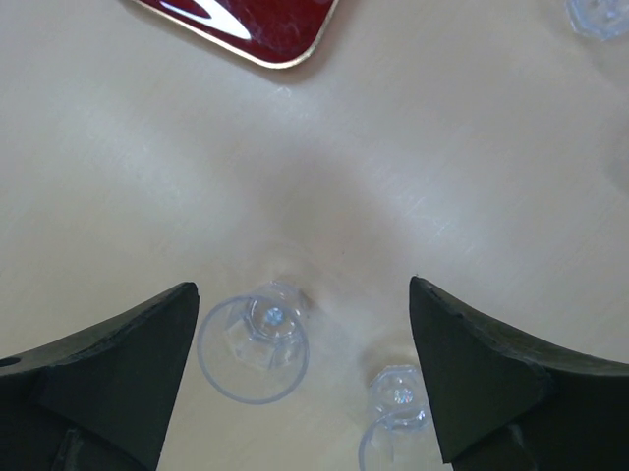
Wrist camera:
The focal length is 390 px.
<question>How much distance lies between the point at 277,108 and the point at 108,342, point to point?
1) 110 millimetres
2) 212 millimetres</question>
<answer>2</answer>
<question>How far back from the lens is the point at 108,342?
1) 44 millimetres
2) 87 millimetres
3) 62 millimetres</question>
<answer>2</answer>
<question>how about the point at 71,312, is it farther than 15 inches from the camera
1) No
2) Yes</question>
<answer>1</answer>
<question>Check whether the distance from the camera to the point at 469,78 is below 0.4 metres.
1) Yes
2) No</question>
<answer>1</answer>
